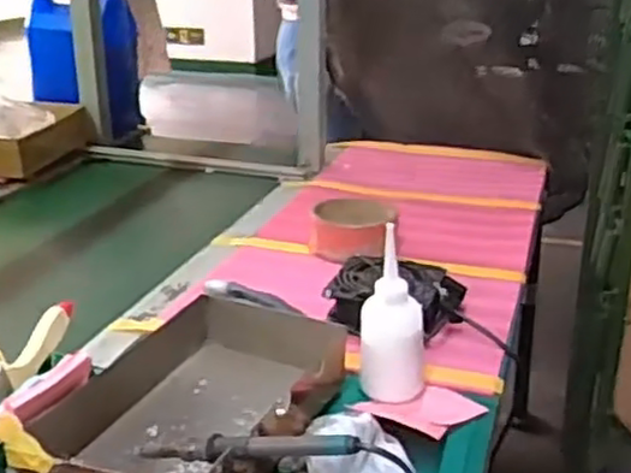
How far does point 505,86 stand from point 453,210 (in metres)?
0.56

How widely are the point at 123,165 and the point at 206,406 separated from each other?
2.882 feet

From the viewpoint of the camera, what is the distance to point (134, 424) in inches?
28.58

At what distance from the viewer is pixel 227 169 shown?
1423 mm

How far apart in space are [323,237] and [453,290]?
0.750 feet

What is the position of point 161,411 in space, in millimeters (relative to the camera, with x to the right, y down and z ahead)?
(-139, 158, 747)

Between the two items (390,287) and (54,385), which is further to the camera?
(390,287)

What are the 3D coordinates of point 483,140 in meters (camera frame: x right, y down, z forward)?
(0.354, -0.202, 1.689)

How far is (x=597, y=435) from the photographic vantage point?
1153 millimetres

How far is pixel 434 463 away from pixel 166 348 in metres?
0.28

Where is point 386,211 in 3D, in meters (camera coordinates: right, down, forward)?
(0.099, -0.035, 1.122)

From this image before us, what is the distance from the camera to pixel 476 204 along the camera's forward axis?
1232mm

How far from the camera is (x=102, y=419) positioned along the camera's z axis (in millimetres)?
714

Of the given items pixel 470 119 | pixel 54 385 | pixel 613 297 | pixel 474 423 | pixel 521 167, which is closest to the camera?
pixel 54 385

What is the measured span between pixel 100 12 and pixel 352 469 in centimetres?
114.4

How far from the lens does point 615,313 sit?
106.8cm

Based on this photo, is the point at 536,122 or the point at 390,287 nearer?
the point at 390,287

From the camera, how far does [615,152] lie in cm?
100.1

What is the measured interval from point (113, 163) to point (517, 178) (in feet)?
2.46

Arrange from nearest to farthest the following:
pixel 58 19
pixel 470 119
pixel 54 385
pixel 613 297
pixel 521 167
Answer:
pixel 54 385, pixel 613 297, pixel 521 167, pixel 58 19, pixel 470 119

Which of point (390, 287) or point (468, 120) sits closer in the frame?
point (390, 287)

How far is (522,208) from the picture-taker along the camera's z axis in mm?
1196

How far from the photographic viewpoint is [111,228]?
131.9 cm
